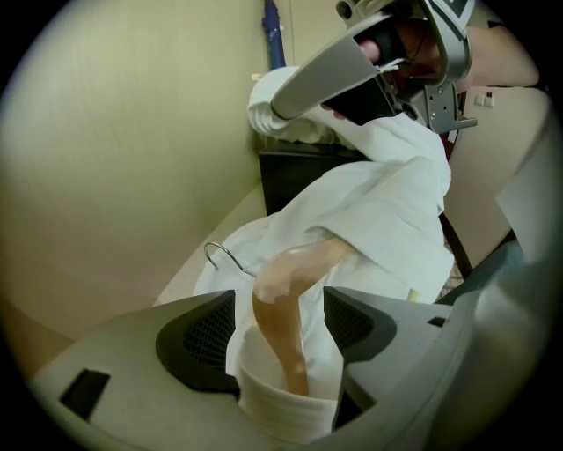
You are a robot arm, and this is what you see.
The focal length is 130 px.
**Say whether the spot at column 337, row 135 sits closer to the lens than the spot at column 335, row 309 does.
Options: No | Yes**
No

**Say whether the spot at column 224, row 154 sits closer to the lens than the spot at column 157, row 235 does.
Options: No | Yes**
No

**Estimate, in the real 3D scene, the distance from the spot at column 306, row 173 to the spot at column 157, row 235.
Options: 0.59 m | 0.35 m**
0.35 m

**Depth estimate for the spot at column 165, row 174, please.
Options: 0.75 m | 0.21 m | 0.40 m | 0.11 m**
0.21 m

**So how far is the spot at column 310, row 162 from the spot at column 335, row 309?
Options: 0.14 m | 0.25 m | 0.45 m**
0.25 m

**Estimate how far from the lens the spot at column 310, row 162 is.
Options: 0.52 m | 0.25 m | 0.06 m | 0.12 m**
0.25 m

